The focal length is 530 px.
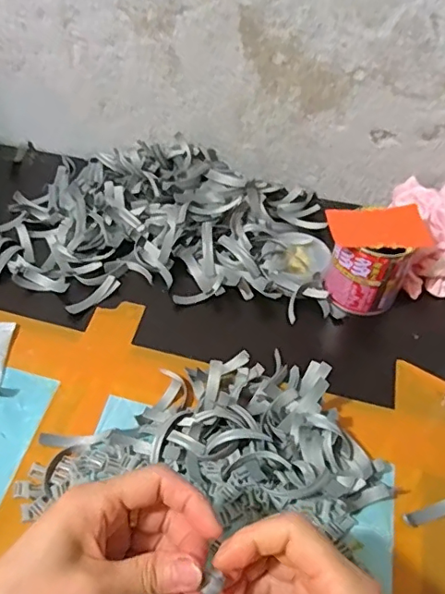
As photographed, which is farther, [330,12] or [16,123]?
[16,123]

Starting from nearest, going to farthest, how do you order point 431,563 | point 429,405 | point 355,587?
point 355,587 < point 431,563 < point 429,405

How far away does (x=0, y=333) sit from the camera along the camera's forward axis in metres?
0.447

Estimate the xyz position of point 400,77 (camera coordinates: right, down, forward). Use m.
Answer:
(0.158, -0.193, 0.528)

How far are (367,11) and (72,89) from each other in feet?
0.992

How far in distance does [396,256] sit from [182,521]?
283mm

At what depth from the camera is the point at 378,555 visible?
33.7 cm

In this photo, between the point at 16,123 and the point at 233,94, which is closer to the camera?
the point at 233,94

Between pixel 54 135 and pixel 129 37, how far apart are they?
159mm

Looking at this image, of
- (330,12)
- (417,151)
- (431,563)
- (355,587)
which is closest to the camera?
(355,587)

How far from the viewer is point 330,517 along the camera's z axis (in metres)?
0.354

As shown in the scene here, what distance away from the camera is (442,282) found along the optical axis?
20.17 inches

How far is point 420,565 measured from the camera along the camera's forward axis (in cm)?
33.8

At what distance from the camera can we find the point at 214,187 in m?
0.562

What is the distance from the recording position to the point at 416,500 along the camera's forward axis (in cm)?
36.9

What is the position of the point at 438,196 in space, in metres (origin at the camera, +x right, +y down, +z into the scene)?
(0.196, -0.088, 0.522)

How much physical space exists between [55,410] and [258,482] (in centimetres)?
16.5

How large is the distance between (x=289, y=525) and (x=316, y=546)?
15 mm

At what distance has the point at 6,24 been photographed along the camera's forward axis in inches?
22.43

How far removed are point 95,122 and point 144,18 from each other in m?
0.127

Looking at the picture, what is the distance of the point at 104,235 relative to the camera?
0.534m

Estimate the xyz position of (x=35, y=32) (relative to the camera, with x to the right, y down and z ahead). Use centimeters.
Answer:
(-19.1, -26.2, 57.1)

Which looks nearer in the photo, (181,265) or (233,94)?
(181,265)
